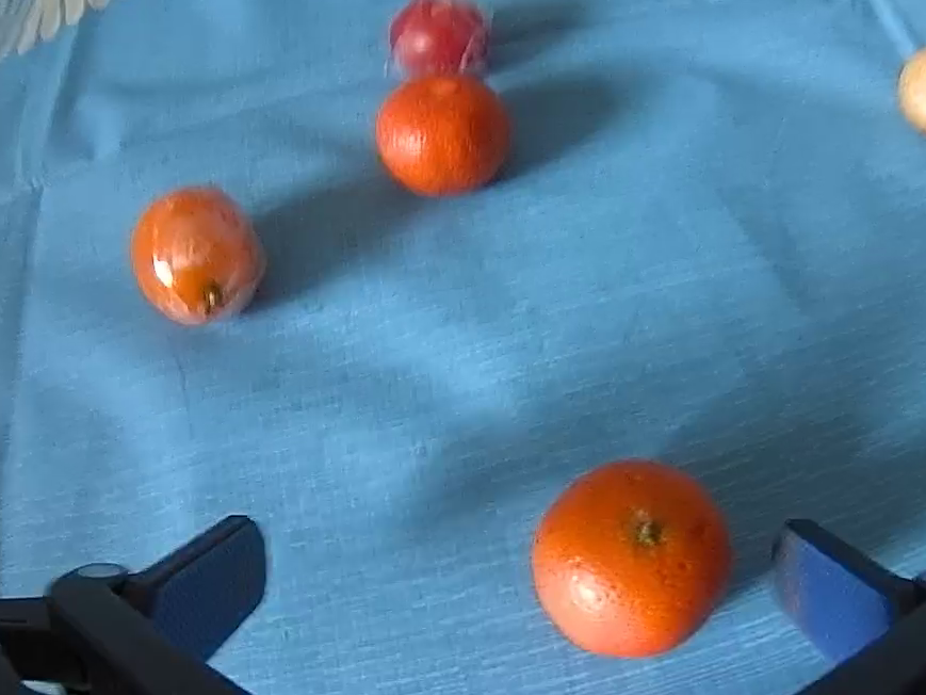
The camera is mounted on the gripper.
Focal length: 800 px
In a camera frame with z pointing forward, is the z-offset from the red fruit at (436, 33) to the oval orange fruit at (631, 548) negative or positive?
negative
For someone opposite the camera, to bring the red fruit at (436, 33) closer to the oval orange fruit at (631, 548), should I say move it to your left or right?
left
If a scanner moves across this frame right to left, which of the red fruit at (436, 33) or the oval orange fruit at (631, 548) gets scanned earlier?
the oval orange fruit
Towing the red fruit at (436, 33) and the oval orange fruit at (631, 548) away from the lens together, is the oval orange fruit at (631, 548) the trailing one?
yes
